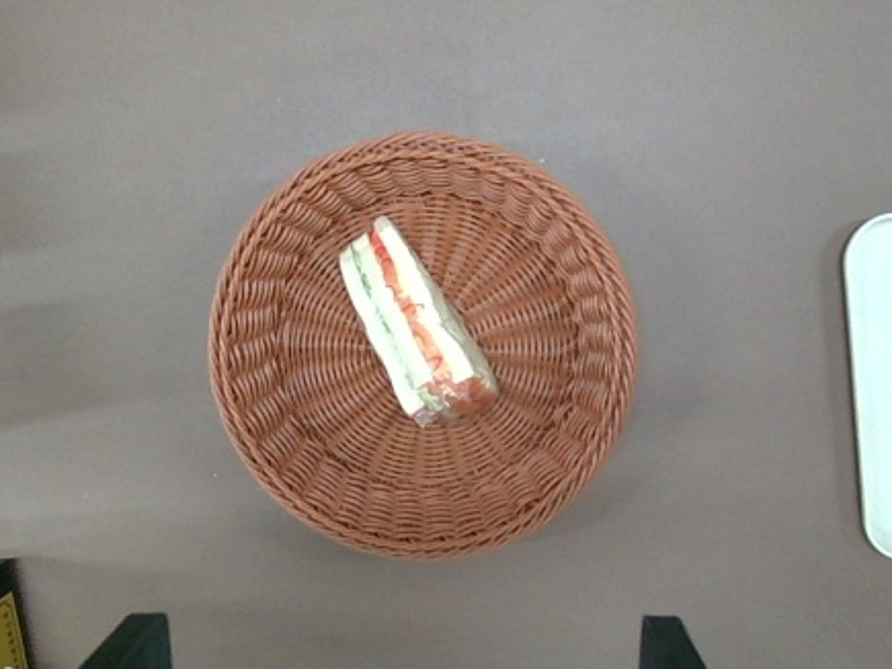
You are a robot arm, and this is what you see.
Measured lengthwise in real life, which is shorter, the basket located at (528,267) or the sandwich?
The sandwich.
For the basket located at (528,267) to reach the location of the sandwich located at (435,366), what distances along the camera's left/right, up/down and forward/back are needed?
2.4 inches left, then 2.8 inches down, then 3.6 inches back.
